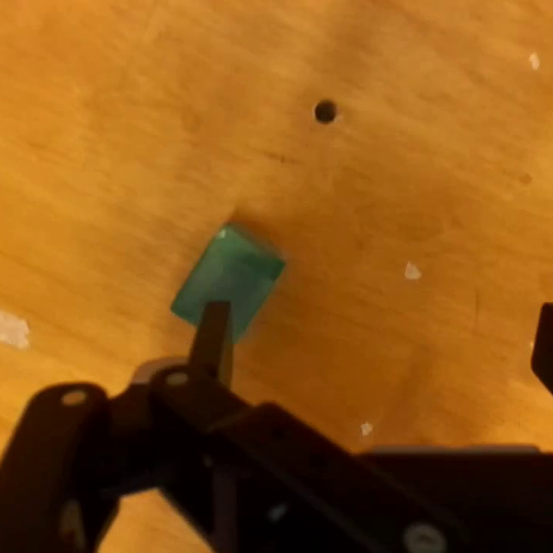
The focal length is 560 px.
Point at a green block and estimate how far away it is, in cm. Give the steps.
Position in the image: (231, 269)
Edges: (196, 264), (262, 306)
Apparent size = √((262 − 196)² + (306 − 264)²) = 78 px
Real size ≈ 2.9 cm
Distance = focal length × real size / apparent size = 560 × 2.9 / 78 = 20.8 cm
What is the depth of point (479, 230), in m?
0.238
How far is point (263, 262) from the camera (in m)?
0.205
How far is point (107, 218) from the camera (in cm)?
23.9
